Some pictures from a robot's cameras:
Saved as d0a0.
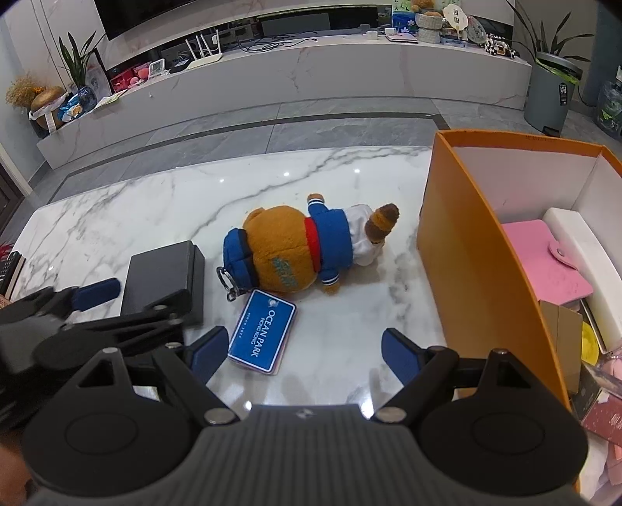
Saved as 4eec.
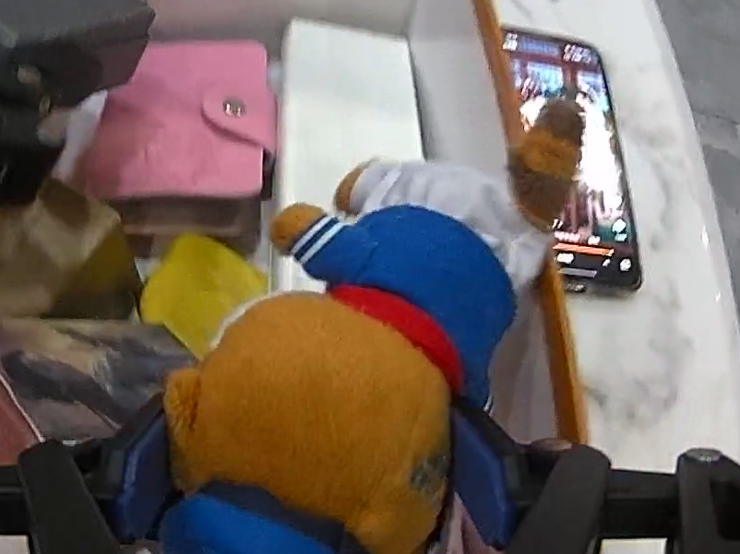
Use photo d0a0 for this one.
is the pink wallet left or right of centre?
right

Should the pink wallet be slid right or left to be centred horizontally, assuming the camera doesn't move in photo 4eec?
right

